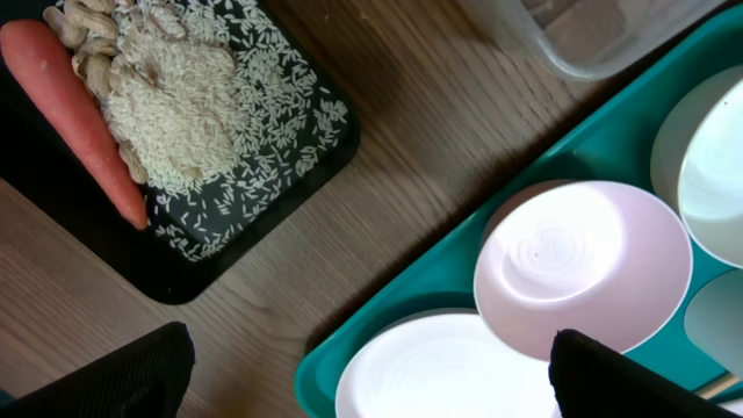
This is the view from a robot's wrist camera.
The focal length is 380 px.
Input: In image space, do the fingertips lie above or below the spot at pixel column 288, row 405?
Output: Above
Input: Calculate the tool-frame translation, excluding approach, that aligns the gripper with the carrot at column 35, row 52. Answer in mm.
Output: Left 189 mm; up 59 mm
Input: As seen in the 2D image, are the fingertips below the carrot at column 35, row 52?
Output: Yes
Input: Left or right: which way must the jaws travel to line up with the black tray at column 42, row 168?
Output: Left
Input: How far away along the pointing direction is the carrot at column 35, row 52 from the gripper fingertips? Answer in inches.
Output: Roughly 6 in
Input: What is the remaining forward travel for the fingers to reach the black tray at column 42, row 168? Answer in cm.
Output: Roughly 16 cm
